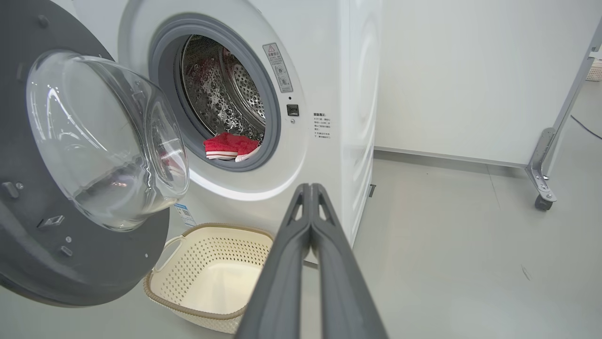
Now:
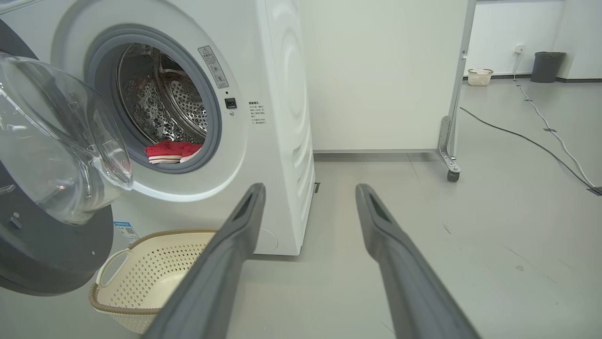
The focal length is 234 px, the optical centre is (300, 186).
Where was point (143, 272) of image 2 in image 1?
[194, 257]
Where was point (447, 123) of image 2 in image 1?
[549, 136]
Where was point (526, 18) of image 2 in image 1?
out of view
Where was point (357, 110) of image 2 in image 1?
[434, 108]
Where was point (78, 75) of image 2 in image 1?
[143, 66]
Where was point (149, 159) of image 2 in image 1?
[207, 154]
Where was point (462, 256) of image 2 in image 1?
[537, 311]
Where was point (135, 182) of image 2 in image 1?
[192, 172]
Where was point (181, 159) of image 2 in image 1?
[237, 157]
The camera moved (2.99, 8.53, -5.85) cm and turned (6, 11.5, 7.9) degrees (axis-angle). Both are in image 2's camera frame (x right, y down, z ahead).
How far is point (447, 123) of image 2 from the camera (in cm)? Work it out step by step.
Match in image 1: (549, 136)
Lens distortion: too large to triangulate
Depth ≈ 100.9 cm
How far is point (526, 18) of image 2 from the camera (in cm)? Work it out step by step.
Match in image 1: out of view, so can't triangulate
Depth ≈ 221.8 cm
